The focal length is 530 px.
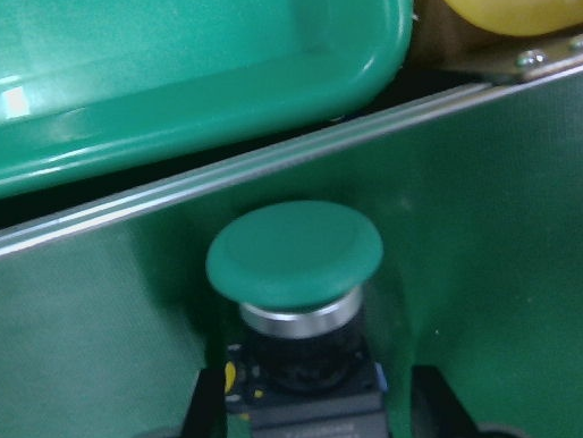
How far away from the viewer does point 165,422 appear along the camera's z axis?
0.497ft

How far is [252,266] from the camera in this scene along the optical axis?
0.396 ft

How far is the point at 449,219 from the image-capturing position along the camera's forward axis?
5.52 inches

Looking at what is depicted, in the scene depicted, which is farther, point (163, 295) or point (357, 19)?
point (357, 19)

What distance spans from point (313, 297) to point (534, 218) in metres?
0.067

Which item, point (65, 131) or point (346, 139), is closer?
point (346, 139)

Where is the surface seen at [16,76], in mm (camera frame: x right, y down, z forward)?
(-97, -50, 181)

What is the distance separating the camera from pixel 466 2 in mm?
162

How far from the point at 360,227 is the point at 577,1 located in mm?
107

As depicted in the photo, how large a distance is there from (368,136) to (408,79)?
73 millimetres

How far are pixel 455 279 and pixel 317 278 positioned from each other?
4.9 cm

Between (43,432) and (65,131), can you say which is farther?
(65,131)

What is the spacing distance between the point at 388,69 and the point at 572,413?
119 millimetres

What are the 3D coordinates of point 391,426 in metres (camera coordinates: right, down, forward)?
(0.030, 0.061, 0.159)

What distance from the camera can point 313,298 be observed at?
0.386 feet

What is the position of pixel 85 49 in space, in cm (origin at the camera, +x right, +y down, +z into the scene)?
(-7.2, -5.9, 18.1)

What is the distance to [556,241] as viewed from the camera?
0.145 metres

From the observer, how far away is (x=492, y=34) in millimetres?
187

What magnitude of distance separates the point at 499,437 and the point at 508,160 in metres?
0.067

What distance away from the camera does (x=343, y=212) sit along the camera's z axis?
130 mm

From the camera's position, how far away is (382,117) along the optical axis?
0.473 feet
